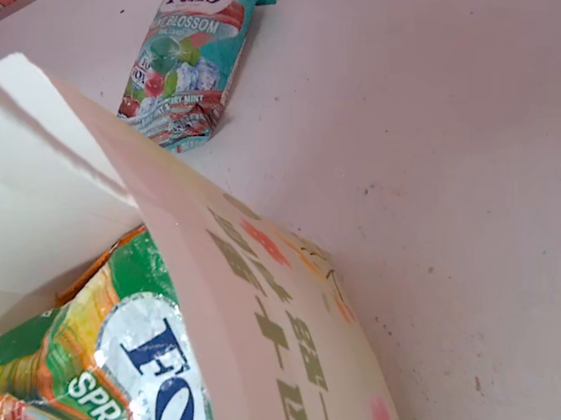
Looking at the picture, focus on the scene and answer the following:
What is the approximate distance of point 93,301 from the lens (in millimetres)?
206

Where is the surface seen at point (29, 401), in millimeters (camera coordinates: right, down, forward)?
(-98, 69, 214)

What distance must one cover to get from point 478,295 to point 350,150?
0.390 feet

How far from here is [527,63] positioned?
34.0cm

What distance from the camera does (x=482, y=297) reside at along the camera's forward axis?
0.326 meters

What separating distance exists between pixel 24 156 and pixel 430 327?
243 millimetres

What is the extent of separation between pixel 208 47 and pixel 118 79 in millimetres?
162

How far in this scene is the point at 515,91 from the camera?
0.340 metres

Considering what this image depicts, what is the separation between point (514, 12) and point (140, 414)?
303 mm

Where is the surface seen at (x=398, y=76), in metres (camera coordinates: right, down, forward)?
(0.076, -0.085, 0.381)

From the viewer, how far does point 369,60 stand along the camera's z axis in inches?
15.58

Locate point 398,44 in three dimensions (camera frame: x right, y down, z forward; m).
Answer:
(0.078, -0.107, 0.387)

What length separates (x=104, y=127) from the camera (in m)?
0.145

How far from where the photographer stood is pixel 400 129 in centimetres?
37.1

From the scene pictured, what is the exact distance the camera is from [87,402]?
205 mm

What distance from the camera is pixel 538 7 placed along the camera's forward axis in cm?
34.3

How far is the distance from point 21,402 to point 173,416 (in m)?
0.070

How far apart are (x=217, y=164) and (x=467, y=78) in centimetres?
19.6
